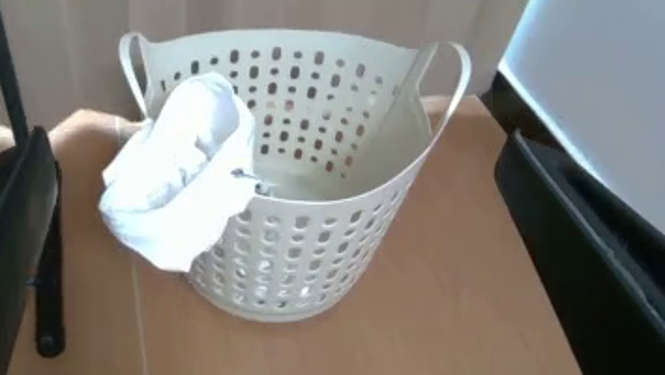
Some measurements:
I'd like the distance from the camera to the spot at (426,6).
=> ~120.4 cm
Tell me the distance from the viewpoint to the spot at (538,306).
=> ~103.0 cm
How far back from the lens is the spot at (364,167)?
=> ~100.4 cm
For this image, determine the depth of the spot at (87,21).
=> ~98.4 cm
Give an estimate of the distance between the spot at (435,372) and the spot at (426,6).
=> ~68.5 cm
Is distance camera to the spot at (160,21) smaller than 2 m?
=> Yes
